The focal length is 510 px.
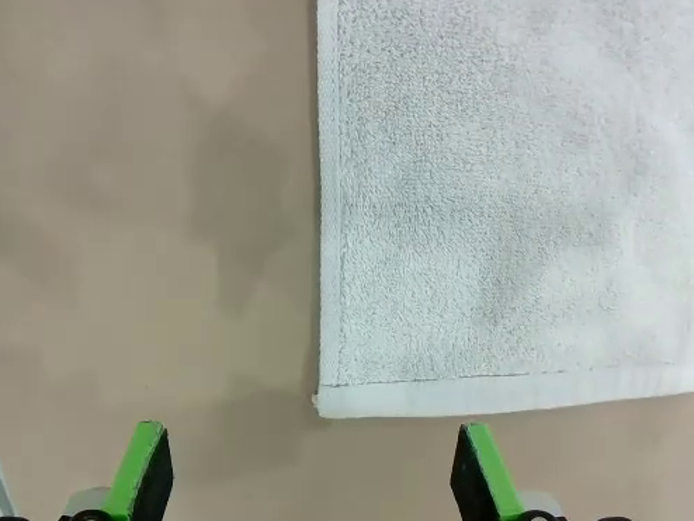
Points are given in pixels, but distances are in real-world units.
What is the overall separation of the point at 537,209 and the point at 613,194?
0.04m

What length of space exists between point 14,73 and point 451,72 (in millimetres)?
156

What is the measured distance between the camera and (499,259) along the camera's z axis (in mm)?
181

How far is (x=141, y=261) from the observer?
169 mm

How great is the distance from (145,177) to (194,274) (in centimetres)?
3.8

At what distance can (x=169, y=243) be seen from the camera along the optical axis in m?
0.17

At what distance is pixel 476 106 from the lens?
0.550 feet

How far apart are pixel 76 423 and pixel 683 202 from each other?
0.889ft

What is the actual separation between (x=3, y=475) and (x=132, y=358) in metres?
0.10

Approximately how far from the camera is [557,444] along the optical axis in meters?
0.20

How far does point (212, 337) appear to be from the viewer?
17.8 cm

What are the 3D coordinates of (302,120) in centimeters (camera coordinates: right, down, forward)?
(-1.4, -4.6, 16.3)

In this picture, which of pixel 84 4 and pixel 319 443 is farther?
pixel 319 443

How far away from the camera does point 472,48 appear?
0.16 metres

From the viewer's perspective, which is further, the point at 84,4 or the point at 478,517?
the point at 84,4

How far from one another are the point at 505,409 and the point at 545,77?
0.13 metres

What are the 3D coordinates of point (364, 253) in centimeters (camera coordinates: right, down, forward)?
(0.6, -0.2, 17.6)

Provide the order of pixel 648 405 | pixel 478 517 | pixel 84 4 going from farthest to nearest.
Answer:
pixel 648 405 > pixel 84 4 > pixel 478 517

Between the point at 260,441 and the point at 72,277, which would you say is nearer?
the point at 72,277

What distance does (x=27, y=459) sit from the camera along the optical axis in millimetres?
184

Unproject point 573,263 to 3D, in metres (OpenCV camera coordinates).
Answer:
(0.088, 0.000, 0.184)

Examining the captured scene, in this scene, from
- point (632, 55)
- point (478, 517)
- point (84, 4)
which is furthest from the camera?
point (632, 55)

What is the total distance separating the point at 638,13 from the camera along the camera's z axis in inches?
6.39
